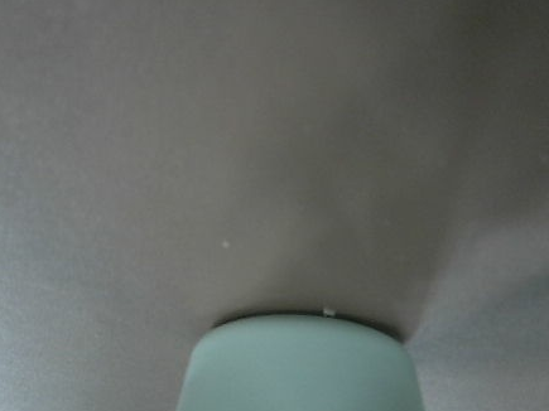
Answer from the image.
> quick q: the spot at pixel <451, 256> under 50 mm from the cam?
Nope.
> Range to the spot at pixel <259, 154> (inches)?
3.3 in.
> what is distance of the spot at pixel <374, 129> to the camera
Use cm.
7.8 cm.
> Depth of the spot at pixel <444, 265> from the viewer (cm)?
11.1 cm.
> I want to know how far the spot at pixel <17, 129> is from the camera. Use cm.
8.1 cm.
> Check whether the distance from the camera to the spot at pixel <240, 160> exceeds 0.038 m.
Yep.
